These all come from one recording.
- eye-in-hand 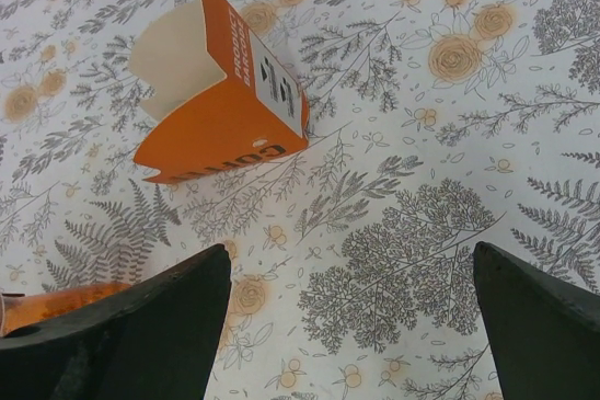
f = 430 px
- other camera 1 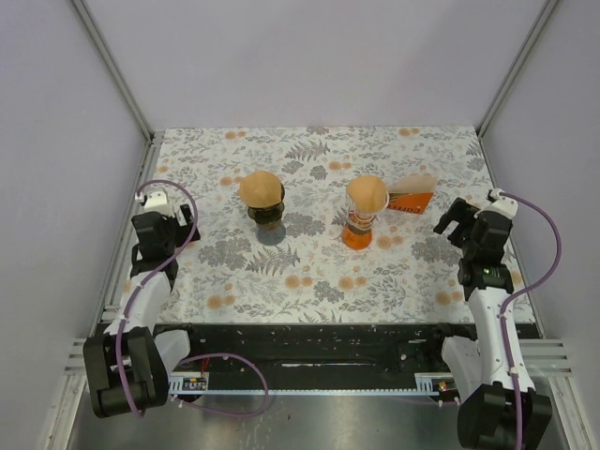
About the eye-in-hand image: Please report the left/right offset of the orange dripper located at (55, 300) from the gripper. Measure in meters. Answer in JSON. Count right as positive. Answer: {"right_m": -0.209}
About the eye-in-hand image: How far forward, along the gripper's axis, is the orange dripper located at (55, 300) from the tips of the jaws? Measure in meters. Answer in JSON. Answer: {"estimate_m": 0.059}
